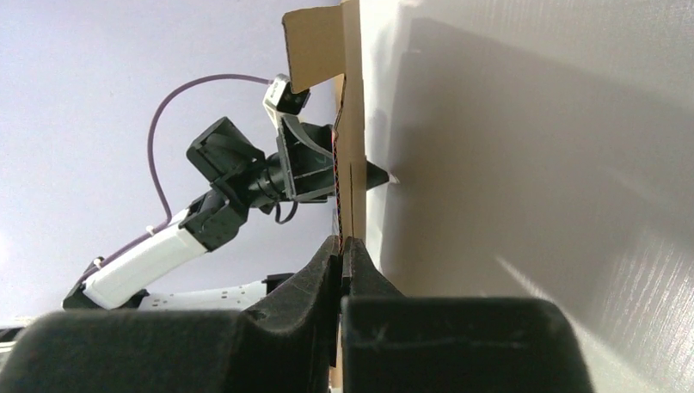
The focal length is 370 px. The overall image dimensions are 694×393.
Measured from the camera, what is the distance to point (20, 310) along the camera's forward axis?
870 mm

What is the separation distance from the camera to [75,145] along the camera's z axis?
0.764m

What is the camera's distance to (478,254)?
0.765 ft

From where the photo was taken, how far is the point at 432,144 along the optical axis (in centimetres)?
30.1

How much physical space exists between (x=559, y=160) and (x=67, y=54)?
85.7 cm

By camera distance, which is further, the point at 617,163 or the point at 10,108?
the point at 10,108

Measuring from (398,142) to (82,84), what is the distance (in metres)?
0.676

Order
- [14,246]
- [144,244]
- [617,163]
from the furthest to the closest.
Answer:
[14,246], [144,244], [617,163]

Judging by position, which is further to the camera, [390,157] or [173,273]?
[173,273]

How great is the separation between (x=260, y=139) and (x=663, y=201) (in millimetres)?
770

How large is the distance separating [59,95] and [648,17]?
0.900m

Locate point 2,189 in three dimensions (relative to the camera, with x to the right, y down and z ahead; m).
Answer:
(-0.693, -0.014, 0.769)

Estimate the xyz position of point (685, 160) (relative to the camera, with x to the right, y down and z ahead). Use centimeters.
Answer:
(10.4, -1.1, 10.9)

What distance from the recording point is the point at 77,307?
1.709ft

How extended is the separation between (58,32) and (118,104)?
148 mm

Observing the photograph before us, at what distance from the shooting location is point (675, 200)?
0.370 feet

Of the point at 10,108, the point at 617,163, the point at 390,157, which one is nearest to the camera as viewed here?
the point at 617,163

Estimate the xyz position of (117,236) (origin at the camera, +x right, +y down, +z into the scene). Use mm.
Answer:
(-512, 90, 845)

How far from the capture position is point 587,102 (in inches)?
5.73

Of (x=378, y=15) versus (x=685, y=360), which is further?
(x=378, y=15)

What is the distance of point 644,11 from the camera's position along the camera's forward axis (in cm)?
12.1

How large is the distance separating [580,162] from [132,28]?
2.651 feet

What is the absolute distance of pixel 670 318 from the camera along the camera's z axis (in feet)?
0.379
